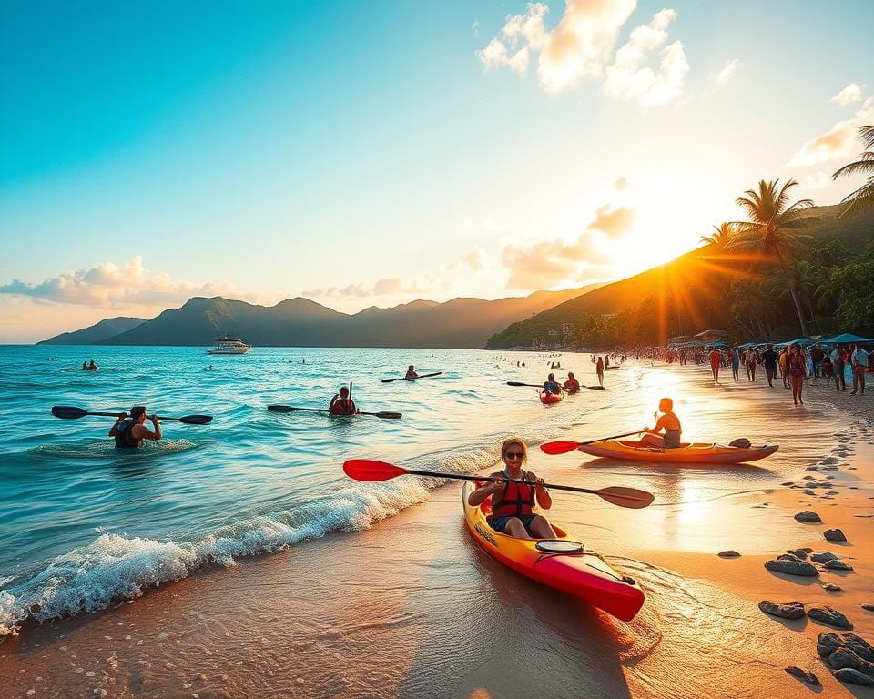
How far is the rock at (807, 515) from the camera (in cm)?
590.6
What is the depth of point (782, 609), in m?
3.848
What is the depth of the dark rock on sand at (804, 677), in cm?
314.5
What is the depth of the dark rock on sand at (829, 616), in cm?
367.8
